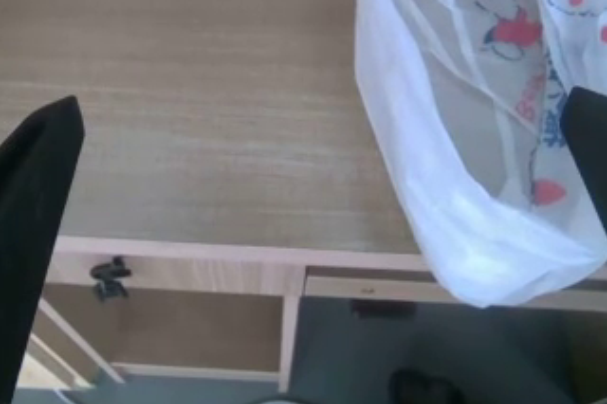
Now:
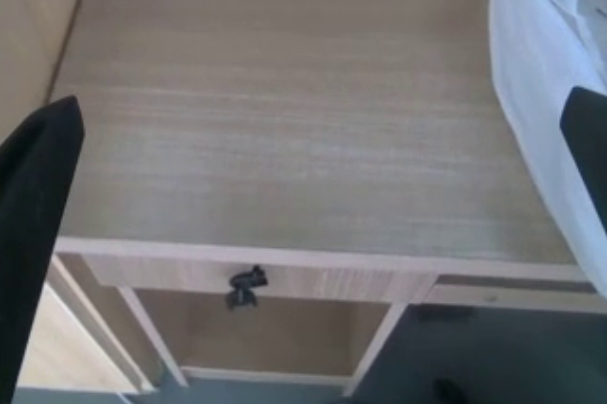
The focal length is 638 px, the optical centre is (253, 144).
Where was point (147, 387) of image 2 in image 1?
[81, 384]
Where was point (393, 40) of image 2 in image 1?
[269, 34]
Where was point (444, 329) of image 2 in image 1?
[383, 324]
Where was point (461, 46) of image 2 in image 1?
[336, 39]
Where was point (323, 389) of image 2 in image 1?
[258, 385]
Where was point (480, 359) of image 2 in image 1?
[418, 354]
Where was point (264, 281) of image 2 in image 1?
[127, 272]
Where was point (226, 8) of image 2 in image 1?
[107, 3]
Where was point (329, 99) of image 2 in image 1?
[196, 92]
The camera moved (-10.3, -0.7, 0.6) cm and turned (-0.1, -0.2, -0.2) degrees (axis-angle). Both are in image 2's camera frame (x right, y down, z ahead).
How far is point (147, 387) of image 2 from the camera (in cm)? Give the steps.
In image 1: (81, 384)
Lens distortion: small
Corrected for the turn = (81, 384) rotated by (0.1, 0.2, 0.2) degrees = (83, 382)
Disparity in x = 83 − 147 = -64 px
Pixels from centre = 83 − 253 = -170 px
Depth = (focal length × move right − pixels from centre × move ahead) ÷ disparity = (638 × (-10.3) − (-170) × 0.6) ÷ (-64) = (-6571.4 − (-102)) ÷ (-64) = -6469.4 ÷ (-64) = 101.1 cm
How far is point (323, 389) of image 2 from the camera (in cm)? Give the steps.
In image 1: (258, 385)
Lens distortion: small
Corrected for the turn = (258, 385) rotated by (0.1, 0.2, 0.2) degrees = (259, 384)
Disparity in x = 259 − 323 = -64 px
Pixels from centre = 259 − 253 = 6 px
Depth = (focal length × move right − pixels from centre × move ahead) ÷ disparity = (638 × (-10.3) − 6 × 0.6) ÷ (-64) = (-6571.4 − 3.6) ÷ (-64) = -6575 ÷ (-64) = 102.7 cm
